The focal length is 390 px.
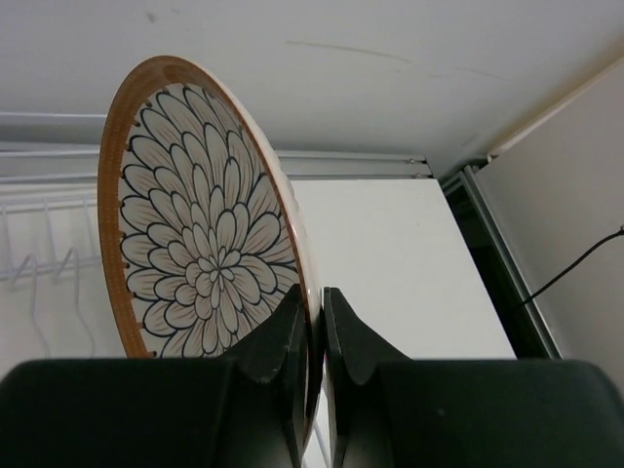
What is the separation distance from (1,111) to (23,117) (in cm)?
1.7

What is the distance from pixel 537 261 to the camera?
72.8 cm

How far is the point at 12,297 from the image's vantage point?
0.313m

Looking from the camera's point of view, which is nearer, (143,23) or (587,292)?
(143,23)

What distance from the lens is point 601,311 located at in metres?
0.649

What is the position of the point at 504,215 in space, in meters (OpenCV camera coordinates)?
(0.377, -0.046, 0.776)

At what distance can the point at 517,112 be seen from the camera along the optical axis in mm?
693

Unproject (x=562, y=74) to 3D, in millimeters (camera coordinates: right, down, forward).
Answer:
(396, -267, 617)

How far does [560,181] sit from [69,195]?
744 millimetres

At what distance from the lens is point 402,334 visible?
1.572 ft

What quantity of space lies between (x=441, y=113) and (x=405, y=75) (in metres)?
0.141

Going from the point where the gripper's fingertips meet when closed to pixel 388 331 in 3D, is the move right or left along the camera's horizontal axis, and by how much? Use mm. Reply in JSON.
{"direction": "right", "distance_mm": 88}

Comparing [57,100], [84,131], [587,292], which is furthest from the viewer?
[587,292]

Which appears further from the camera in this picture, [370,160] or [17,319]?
[370,160]

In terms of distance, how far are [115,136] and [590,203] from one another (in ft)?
2.345

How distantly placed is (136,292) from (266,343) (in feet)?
0.676

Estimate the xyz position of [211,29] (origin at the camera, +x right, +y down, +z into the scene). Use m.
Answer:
(-0.100, -0.194, 0.352)

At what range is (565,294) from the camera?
0.693 m

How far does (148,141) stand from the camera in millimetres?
220

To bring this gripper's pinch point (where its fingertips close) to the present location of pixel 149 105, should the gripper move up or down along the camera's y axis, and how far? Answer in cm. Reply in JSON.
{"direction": "up", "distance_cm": 9.4}

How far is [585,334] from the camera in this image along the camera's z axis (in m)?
0.671

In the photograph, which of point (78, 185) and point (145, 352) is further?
point (78, 185)

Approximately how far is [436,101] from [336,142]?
162 millimetres

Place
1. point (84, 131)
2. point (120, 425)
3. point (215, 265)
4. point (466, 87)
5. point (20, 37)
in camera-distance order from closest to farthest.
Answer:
point (120, 425)
point (215, 265)
point (20, 37)
point (84, 131)
point (466, 87)

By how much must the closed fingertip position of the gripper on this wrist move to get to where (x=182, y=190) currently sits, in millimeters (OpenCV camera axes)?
(-75, -49, 71)

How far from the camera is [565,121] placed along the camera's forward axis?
66.2 cm

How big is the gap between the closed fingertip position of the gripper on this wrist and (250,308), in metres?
0.064
